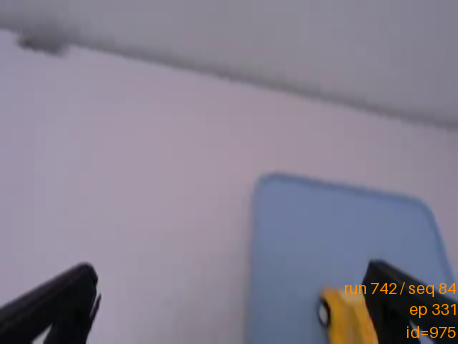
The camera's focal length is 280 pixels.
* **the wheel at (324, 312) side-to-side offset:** 9.9 centimeters right.
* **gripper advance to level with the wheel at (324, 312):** 13.3 centimeters.
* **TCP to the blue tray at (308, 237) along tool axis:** 21.3 centimeters.
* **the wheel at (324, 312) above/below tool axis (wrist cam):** 18.7 centimeters down.
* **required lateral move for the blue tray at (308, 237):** Right.
